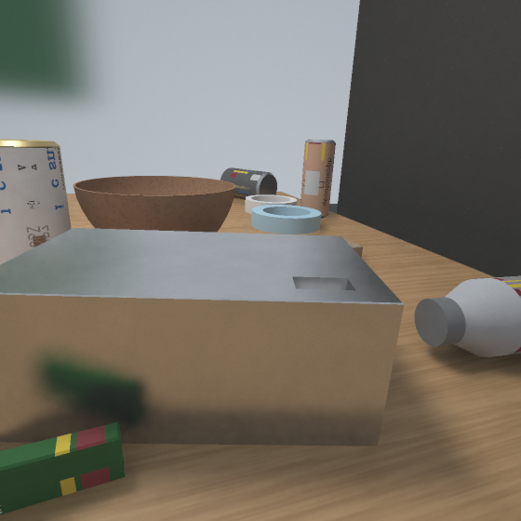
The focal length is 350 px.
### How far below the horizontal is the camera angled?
About 19 deg.

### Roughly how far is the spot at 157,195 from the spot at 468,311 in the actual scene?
About 25.5 centimetres.

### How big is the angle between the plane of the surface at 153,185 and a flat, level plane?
About 78 deg.

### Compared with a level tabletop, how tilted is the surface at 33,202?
About 90 deg.

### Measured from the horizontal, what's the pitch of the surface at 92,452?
About 90 deg.

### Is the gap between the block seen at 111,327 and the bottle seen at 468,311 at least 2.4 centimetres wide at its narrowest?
Yep.

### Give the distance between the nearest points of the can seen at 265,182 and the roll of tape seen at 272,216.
About 12.7 centimetres.

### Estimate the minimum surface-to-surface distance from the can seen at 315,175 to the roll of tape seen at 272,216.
About 2.5 centimetres.

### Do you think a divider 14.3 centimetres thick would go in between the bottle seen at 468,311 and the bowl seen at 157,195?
Yep.

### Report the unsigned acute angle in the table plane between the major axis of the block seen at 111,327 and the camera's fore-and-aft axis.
About 88 deg.

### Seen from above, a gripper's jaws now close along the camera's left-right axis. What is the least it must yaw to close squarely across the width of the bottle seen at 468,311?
About 76 deg.

